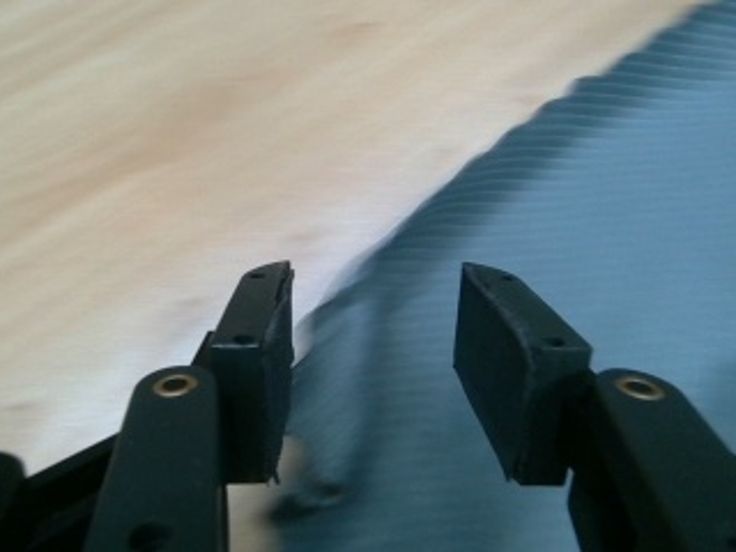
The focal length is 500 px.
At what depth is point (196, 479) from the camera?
5.1cm

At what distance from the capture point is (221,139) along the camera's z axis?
6.07 inches

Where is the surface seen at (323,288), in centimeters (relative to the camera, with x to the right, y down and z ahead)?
(-1.2, 0.3, 13.4)

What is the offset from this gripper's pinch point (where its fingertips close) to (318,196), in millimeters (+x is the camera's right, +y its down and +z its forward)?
(-15, -31, 31)

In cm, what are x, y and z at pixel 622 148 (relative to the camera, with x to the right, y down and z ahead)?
(7.3, -3.7, 15.1)

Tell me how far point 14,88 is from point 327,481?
6.64 inches

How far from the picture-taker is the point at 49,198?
0.146 metres

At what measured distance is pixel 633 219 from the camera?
14.1cm

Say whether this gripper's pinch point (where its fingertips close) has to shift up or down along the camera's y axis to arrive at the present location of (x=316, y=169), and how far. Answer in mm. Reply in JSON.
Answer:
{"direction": "up", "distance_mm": 40}

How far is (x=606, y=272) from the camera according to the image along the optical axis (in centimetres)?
13.5

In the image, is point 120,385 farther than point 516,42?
No

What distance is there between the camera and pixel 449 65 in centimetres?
16.5

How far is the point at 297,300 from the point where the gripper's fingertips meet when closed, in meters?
0.026

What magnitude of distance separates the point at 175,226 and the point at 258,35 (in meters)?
0.078

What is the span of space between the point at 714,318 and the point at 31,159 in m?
0.201

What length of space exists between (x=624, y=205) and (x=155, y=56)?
15.8 cm

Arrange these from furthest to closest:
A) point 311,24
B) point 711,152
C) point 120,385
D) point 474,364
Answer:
point 311,24 → point 711,152 → point 120,385 → point 474,364

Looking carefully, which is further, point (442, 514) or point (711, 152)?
point (711, 152)

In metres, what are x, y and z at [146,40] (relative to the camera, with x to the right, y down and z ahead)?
(-0.080, -0.085, 0.172)

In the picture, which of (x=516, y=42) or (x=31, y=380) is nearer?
(x=31, y=380)

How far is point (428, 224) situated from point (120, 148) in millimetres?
100

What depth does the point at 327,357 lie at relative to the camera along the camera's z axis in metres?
0.105

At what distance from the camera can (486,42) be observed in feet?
0.553

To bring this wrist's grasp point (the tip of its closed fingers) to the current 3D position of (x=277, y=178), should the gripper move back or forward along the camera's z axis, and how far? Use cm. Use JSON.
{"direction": "forward", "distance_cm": 3.4}

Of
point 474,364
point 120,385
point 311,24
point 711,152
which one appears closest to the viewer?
point 474,364

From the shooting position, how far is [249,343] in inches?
2.81
